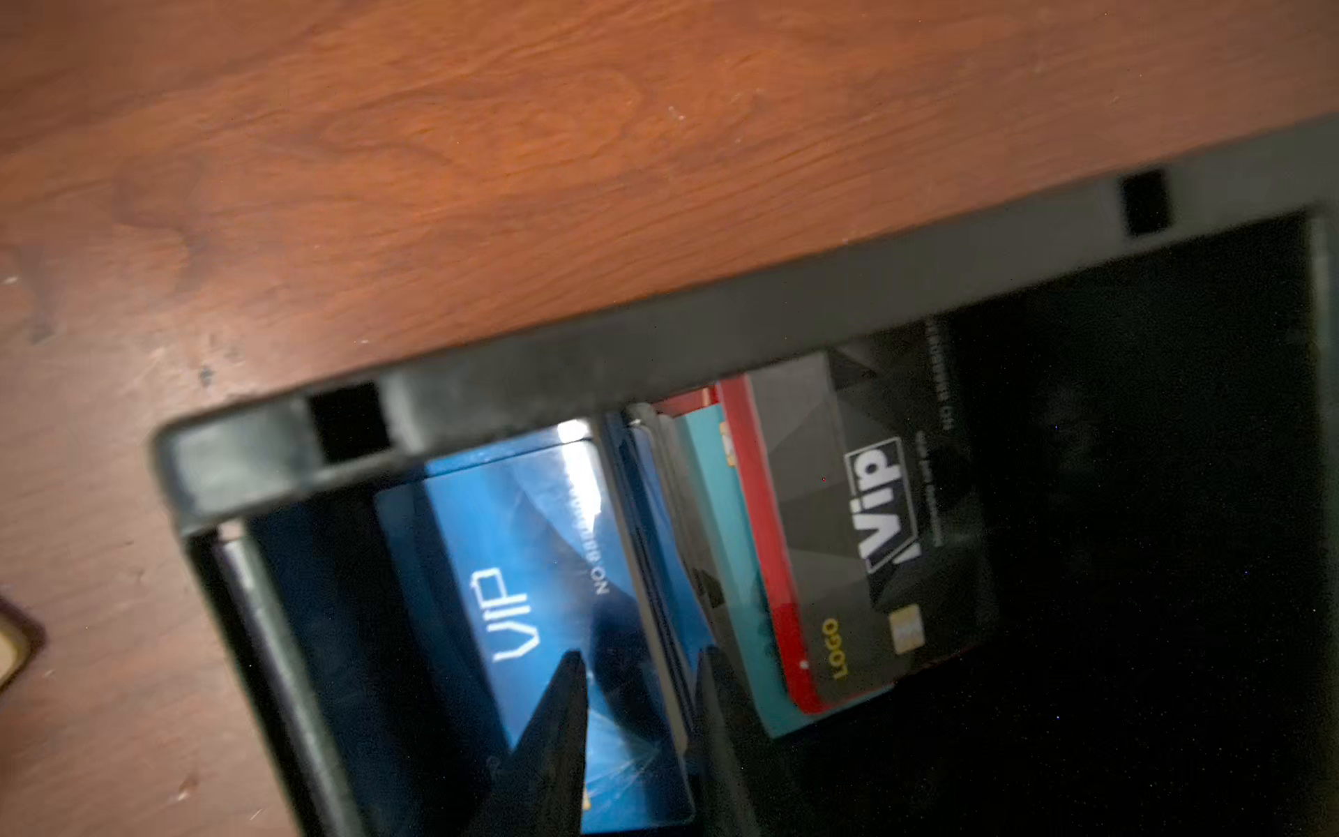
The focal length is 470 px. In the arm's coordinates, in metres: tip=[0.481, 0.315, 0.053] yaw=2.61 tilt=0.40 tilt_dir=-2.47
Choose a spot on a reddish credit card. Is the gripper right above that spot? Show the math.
Reddish credit card: at (760, 510)
Spot straight below the gripper: (646, 643)
Gap right in the image ≈ 0.028 m
Gap up in the image ≈ 0.028 m
Image right, in the arm's axes = (cos(yaw), sin(yaw)) = (cos(2.61), sin(2.61)) = (-0.862, 0.507)
Image up, in the arm's axes = (-sin(yaw), cos(yaw)) = (-0.507, -0.862)
Move = gap right × image right + gap up × image up = 0.028 × (-0.862, 0.507) + 0.028 × (-0.507, -0.862) = (-0.038, -0.010) m
Goal = tip + move = (0.481, 0.315) + (-0.038, -0.010) = (0.443, 0.305) m
Length of the move = √((-0.038)² + (-0.010)²) = 0.039 m
Lined up (within 0.02 m)? 0.039 ≥ 0.02, so no
